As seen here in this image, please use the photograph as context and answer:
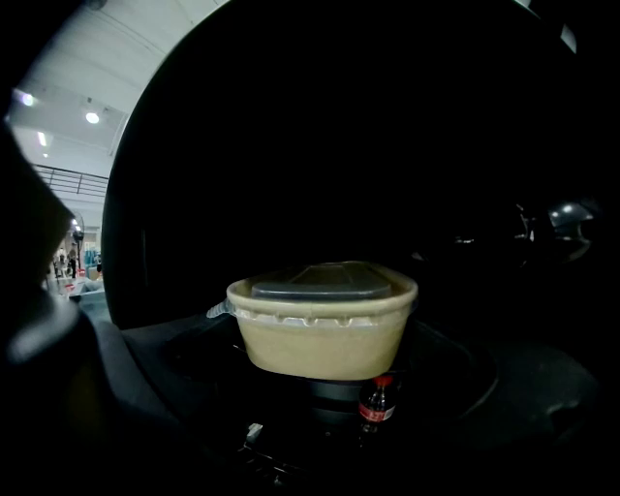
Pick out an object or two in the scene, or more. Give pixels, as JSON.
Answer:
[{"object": "beige container", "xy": [325, 325]}, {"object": "small cola bottle", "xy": [377, 401]}]

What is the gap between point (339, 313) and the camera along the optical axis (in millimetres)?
68
